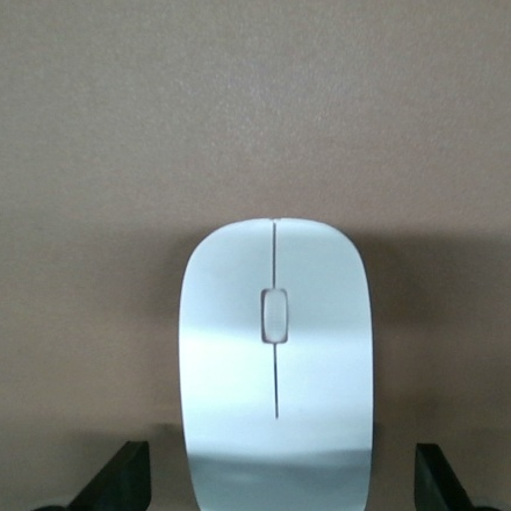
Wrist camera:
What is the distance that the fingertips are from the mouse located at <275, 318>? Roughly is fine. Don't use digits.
Six centimetres.
